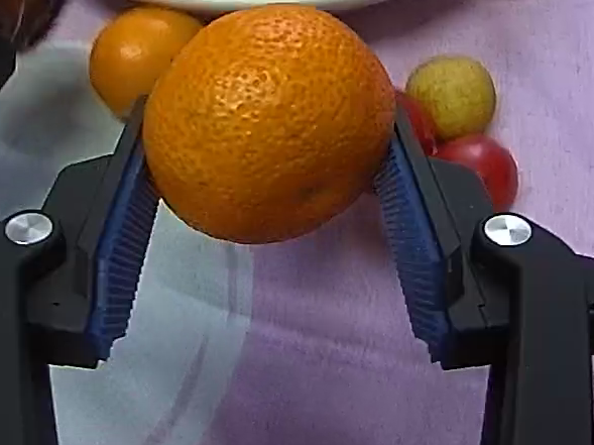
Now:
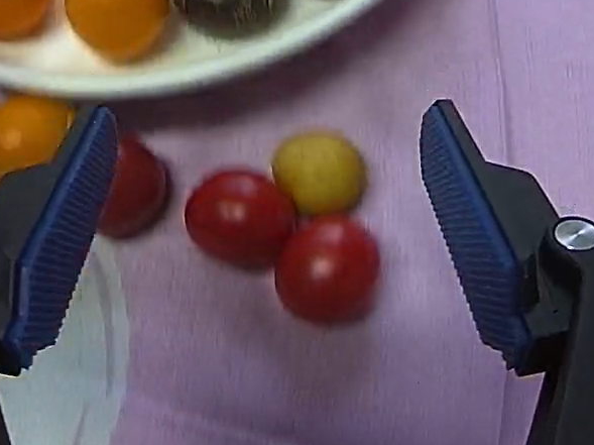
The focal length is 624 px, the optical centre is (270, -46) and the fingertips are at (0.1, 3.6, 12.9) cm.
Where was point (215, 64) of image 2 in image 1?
out of view
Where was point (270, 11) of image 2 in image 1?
out of view
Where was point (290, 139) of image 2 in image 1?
[426, 63]
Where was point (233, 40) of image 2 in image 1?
out of view
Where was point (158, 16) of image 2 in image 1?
out of view
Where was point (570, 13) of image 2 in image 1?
out of view
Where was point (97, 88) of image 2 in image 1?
[226, 1]
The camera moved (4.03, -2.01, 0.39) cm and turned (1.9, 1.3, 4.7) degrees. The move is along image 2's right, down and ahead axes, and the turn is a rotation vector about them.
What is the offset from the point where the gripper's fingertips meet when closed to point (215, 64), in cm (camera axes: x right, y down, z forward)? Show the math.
Same point in image 1: out of view, so can't triangulate
Depth ≈ 17.9 cm
Right of the camera = (x - centre x) × depth / focal length = (215 - 270) × 17.9 / 624 = -1.6 cm
Down from the camera = (y - centre y) × depth / focal length = (64 - (-46)) × 17.9 / 624 = 3.2 cm
Offset = (right, down, depth) - fingertips = (-1.6, 3.2, 17.9) - (0.1, 3.6, 12.9) = (-1.7, -0.4, 5.0) cm
Between the fingers? no
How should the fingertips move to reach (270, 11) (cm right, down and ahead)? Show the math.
Same point in image 1: out of view, so can't triangulate
Depth ≈ 21.3 cm
Right of the camera = (x - centre x) × depth / focal length = (270 - 270) × 21.3 / 624 = 0.0 cm
Down from the camera = (y - centre y) × depth / focal length = (11 - (-46)) × 21.3 / 624 = 1.9 cm
Offset = (right, down, depth) - fingertips = (0.0, 1.9, 21.3) - (0.1, 3.6, 12.9) = (-0.1, -1.7, 8.4) cm
Between the fingers? no
